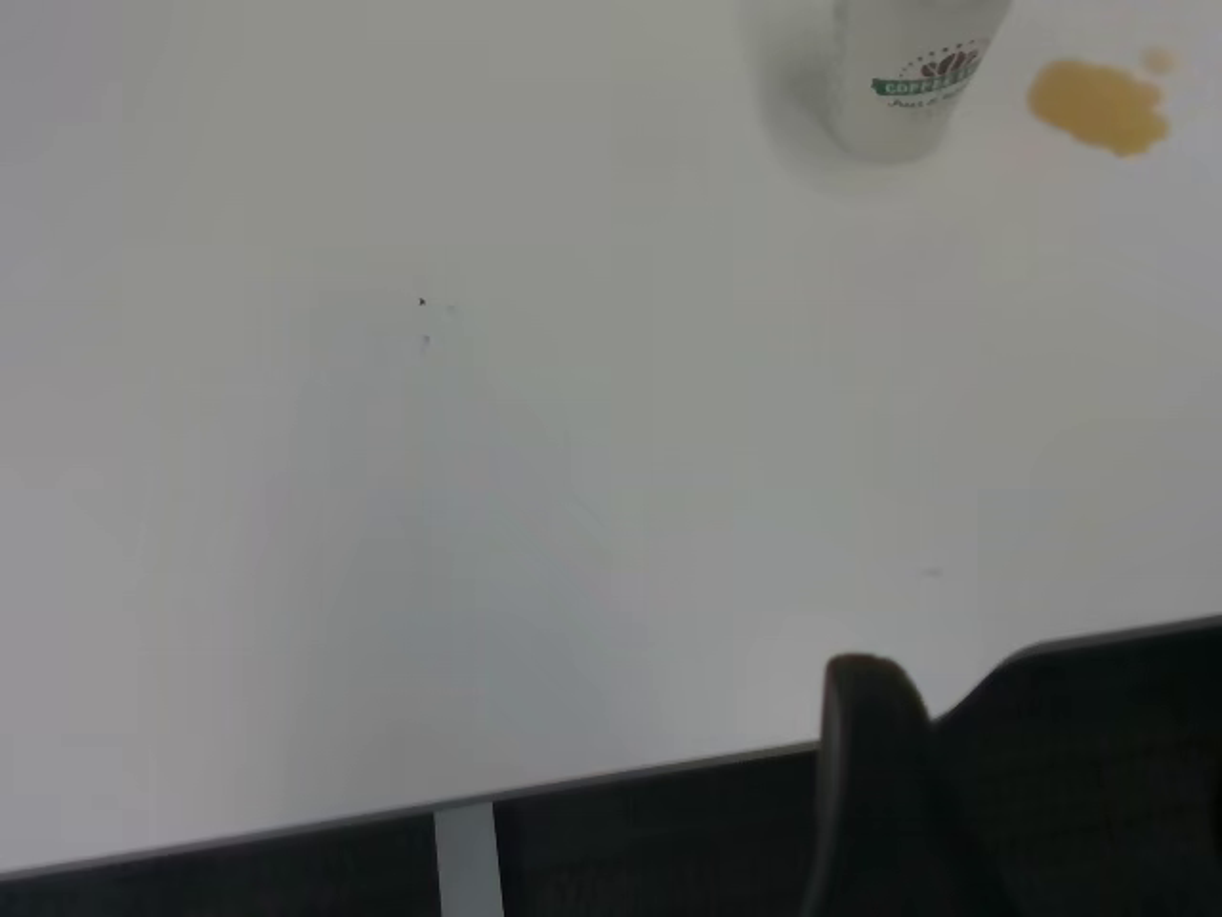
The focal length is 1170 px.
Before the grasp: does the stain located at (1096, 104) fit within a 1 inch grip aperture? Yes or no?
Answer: No.
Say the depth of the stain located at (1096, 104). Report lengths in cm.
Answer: ~60.9 centimeters.
